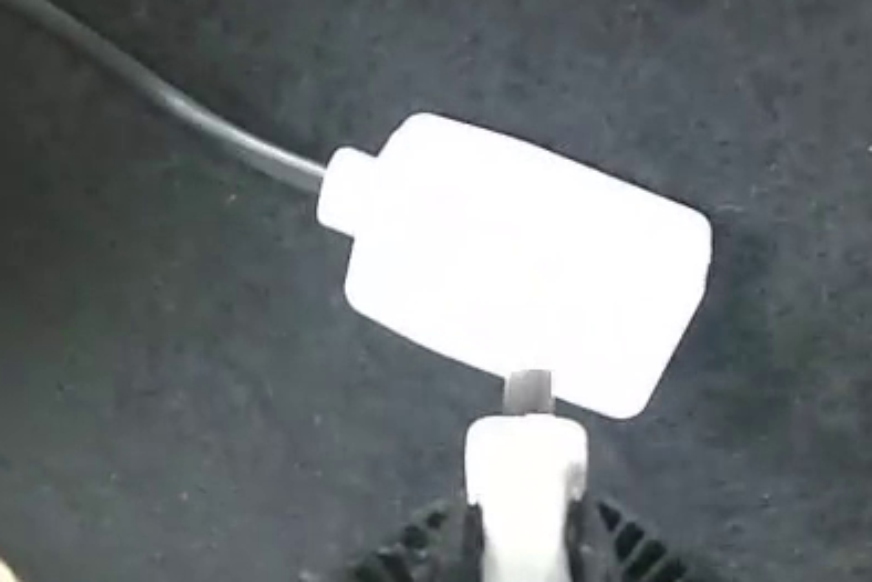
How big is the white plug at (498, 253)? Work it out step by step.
Physical span ~ 6.0 cm
Edges: (323, 184), (685, 328)
Span in the image = sqrt((685 - 323)**2 + (328 - 184)**2) = 390 px
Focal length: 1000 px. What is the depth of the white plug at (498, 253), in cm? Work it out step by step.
Depth = focal length * physical span / span in the image = 1000 * 6.0 / 390 = 15.4 cm
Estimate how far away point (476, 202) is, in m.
0.145
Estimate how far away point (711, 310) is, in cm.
16.2
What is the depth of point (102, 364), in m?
0.191
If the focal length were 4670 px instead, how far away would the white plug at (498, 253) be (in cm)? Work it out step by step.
Depth = focal length * physical span / span in the image = 4670 * 6.0 / 390 = 71.8 cm
